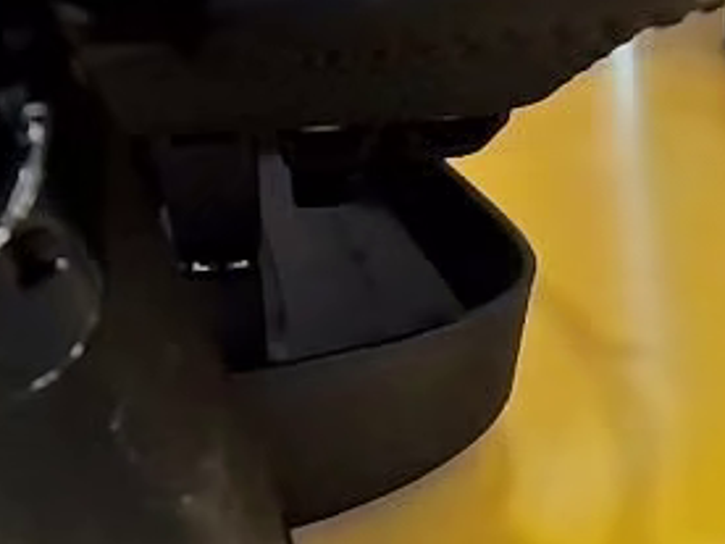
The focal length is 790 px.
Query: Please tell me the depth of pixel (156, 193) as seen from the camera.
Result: ~7.0 cm
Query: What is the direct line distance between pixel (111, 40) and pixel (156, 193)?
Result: ~1.7 cm
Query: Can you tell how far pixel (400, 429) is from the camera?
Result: ~14.8 cm
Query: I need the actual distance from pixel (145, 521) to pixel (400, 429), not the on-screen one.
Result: ~9.1 cm
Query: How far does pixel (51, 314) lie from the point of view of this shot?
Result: ~5.2 cm
